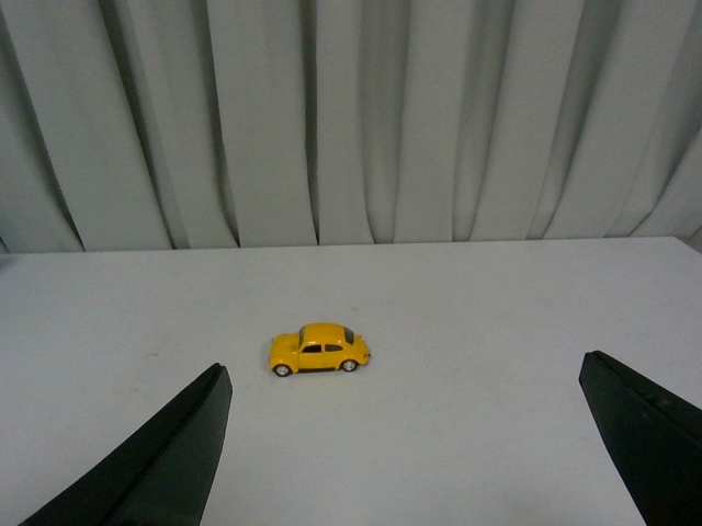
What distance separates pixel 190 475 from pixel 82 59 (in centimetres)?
59.3

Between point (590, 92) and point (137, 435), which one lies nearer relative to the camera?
point (137, 435)

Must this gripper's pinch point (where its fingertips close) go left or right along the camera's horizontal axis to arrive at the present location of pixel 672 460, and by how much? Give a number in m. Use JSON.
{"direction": "right", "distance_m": 0.047}

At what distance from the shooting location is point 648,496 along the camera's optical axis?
81mm

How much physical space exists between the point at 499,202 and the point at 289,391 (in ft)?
1.330

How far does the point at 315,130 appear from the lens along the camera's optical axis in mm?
584

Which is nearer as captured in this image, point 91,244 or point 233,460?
point 233,460

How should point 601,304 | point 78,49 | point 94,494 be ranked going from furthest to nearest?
point 601,304 → point 78,49 → point 94,494

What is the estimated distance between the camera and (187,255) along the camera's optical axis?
725mm

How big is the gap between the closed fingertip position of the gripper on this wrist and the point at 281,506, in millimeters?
310

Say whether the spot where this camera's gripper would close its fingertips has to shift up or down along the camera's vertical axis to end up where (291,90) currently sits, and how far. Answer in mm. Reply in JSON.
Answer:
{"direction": "up", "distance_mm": 241}

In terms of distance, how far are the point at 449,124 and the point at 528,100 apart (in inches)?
4.06

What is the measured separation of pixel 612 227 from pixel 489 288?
239 mm

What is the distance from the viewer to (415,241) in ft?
2.212

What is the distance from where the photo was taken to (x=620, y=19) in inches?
19.43

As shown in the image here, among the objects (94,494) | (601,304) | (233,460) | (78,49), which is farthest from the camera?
(601,304)

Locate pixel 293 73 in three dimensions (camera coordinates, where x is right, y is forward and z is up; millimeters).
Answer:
(-70, 524, 234)

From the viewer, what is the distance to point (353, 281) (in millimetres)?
654

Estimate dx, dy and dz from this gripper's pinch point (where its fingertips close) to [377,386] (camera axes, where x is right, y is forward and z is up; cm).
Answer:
(2.0, 36.2, -10.3)

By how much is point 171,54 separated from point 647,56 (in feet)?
1.873

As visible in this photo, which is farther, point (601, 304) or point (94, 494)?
point (601, 304)

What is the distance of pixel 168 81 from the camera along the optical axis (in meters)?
0.524

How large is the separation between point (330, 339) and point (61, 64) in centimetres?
44.9

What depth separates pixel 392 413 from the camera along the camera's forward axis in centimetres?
43.1

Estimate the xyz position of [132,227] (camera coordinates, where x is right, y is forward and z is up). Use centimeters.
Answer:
(-32.4, 64.2, 6.1)

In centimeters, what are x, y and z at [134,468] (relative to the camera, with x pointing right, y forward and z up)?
(-3.4, 6.9, -3.2)

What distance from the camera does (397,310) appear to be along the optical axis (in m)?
0.584
